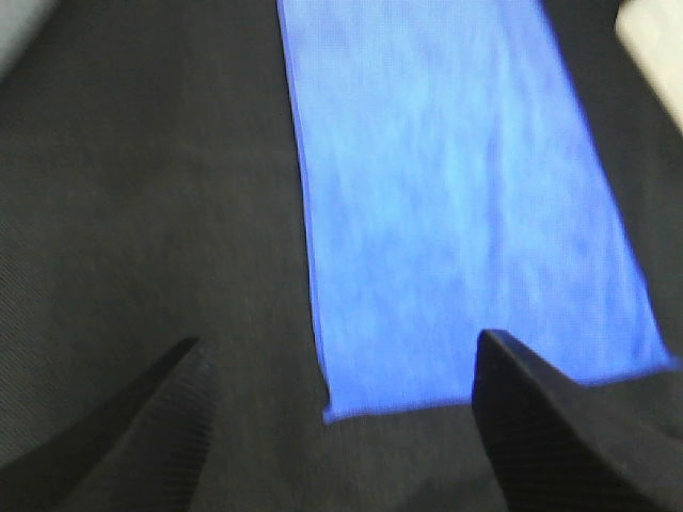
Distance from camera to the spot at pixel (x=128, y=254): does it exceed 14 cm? yes
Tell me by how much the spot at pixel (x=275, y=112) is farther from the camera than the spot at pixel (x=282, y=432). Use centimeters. 8.6
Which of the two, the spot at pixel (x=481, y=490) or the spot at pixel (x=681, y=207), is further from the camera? spot at pixel (x=681, y=207)
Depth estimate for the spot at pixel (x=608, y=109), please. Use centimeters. 58.3
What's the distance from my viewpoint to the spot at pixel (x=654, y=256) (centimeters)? 52.6
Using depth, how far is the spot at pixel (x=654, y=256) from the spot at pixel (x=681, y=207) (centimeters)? 9.2
